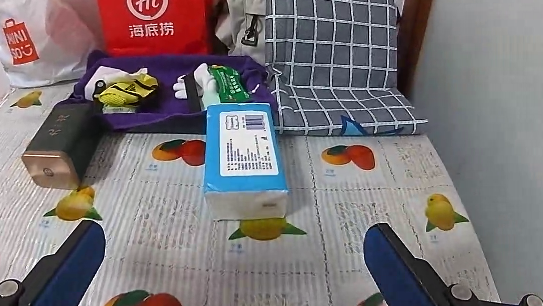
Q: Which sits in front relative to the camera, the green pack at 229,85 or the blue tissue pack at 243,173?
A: the blue tissue pack
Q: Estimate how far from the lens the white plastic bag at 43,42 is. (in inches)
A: ~20.1 in
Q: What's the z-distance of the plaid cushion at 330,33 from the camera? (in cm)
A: ~53.3 cm
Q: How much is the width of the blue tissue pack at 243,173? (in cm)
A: ~8.6 cm
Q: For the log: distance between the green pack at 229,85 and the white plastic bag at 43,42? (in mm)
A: ~389 mm
